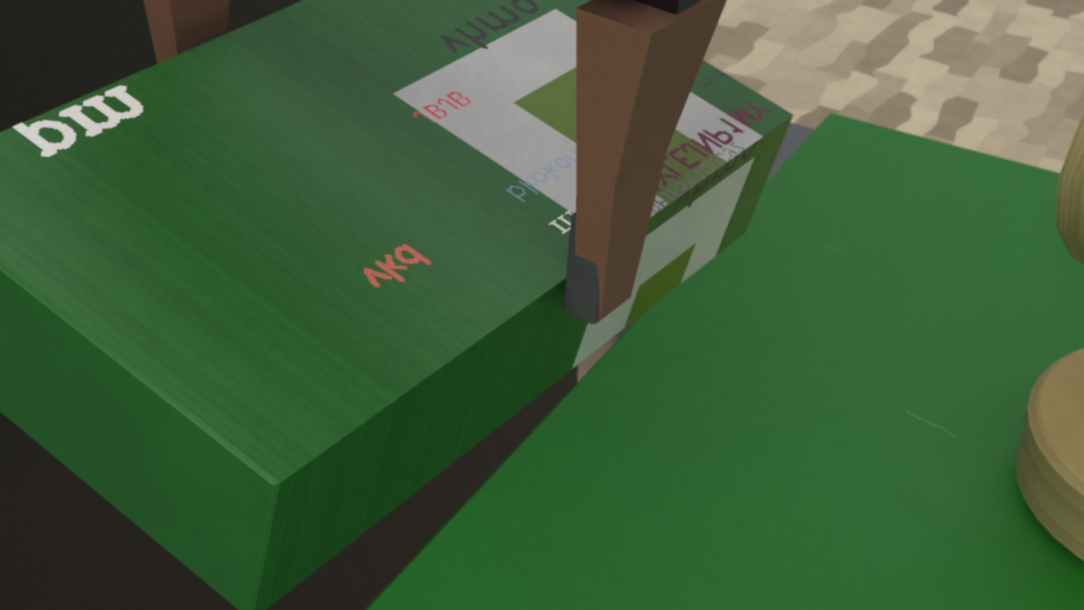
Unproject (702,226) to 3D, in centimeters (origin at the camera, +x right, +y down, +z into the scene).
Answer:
(3.6, -1.8, 37.8)

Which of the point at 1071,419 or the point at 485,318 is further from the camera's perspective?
the point at 1071,419

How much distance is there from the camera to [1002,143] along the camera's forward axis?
2.925 m

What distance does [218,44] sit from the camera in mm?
354

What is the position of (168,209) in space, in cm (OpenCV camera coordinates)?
(-6.9, -1.8, 31.1)

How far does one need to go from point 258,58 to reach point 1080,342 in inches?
20.36

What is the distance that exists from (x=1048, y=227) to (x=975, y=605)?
292mm

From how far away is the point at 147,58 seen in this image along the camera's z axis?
65.8cm

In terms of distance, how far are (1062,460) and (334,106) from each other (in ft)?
1.283

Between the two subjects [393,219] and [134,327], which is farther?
[393,219]

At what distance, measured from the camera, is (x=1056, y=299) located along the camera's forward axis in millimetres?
795

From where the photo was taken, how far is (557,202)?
341 millimetres

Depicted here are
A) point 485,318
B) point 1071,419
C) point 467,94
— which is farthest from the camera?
point 1071,419

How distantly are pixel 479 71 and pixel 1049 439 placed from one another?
1.194 feet

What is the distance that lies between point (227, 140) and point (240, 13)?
38.7cm

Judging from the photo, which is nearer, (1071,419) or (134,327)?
(134,327)

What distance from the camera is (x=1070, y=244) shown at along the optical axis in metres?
0.631

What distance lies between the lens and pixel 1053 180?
0.891 meters

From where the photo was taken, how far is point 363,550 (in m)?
0.950

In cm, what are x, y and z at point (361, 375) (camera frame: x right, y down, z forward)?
(-3.1, 1.2, 29.1)

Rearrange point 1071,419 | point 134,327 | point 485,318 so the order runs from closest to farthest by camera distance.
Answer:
point 134,327
point 485,318
point 1071,419

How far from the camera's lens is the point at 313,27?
367 mm

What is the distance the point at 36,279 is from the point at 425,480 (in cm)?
8.3
